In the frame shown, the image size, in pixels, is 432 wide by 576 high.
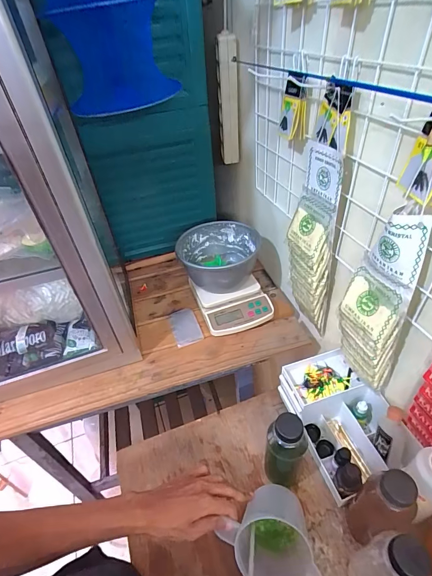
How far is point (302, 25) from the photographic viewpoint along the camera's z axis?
47.9cm

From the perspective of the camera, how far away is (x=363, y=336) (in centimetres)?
49.7

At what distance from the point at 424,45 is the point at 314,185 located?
0.23m

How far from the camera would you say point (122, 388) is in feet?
2.14

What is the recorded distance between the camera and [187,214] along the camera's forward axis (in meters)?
0.94

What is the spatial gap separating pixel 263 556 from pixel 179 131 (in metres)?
0.84

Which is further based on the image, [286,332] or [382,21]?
[286,332]

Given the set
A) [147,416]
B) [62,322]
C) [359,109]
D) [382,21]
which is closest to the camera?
[382,21]

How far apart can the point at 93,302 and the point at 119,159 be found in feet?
1.31

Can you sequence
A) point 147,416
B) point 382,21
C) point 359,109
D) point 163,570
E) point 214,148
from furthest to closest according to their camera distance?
point 147,416 > point 214,148 > point 163,570 > point 359,109 > point 382,21

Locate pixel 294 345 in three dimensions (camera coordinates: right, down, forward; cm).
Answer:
(17.4, 12.7, 70.5)

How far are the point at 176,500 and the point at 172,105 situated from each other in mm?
724

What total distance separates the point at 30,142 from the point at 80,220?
0.12 m

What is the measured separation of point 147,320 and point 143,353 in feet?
0.35

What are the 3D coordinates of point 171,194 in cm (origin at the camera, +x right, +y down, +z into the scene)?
(-12.6, -26.2, 89.8)

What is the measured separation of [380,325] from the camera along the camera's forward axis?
453 mm

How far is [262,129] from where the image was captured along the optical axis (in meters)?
0.72

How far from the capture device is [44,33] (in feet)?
1.94

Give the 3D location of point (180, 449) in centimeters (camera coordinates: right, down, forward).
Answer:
(-7.1, 32.1, 63.4)

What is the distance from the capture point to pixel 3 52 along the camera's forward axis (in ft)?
1.16

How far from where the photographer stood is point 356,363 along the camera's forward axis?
0.58 meters

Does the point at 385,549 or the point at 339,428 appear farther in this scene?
the point at 339,428
